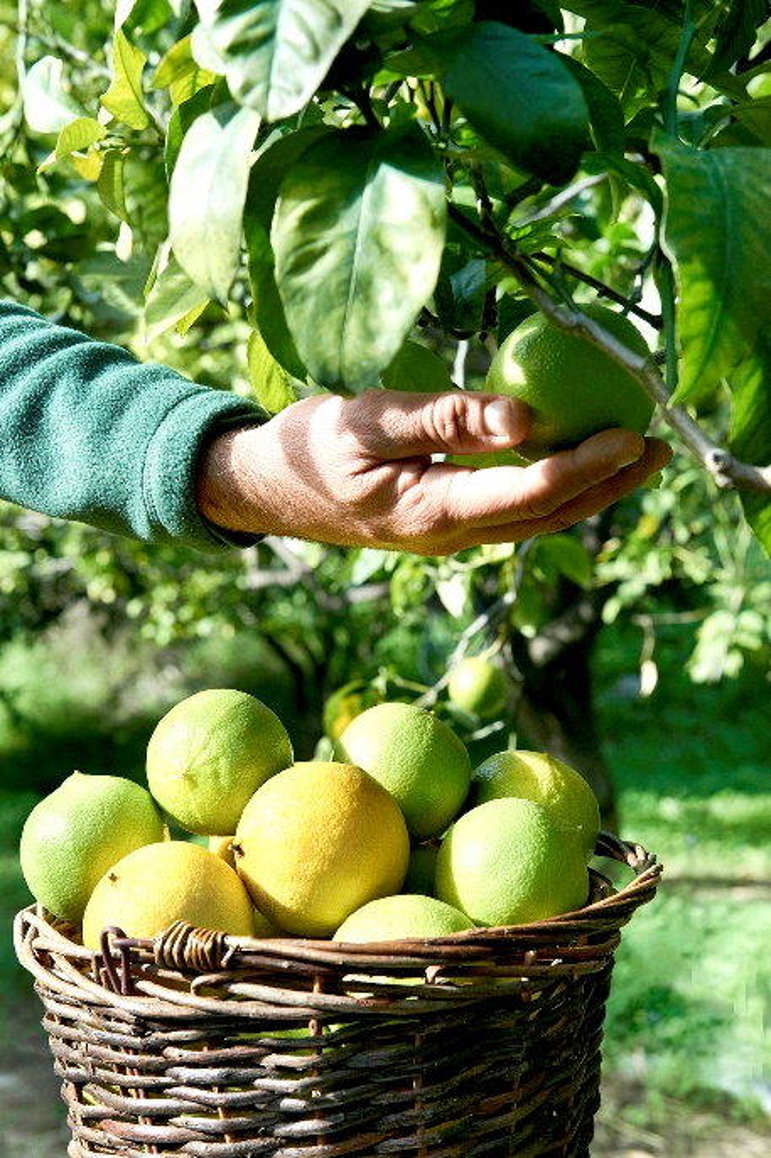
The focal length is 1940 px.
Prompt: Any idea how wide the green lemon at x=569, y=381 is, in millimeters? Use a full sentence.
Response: The green lemon at x=569, y=381 measures 68 mm across.

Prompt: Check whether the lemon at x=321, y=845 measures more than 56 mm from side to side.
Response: Yep

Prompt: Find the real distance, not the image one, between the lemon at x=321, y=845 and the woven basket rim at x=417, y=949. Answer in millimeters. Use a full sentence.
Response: The segment joining the lemon at x=321, y=845 and the woven basket rim at x=417, y=949 has a length of 99 mm.

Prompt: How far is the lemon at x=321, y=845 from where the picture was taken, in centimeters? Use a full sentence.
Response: The lemon at x=321, y=845 is at a depth of 88.3 cm.

